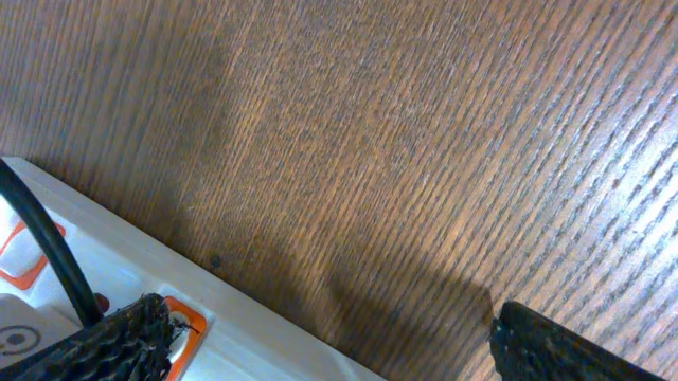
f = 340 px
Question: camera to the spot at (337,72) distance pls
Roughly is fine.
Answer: Maybe 10 cm.

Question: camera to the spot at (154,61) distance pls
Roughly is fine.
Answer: Maybe 11 cm.

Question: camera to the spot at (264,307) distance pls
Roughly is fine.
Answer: Maybe 11 cm.

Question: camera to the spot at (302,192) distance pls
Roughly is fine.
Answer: Maybe 11 cm.

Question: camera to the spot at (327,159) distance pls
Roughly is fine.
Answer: Maybe 10 cm.

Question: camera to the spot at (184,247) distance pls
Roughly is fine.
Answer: Maybe 12 cm.

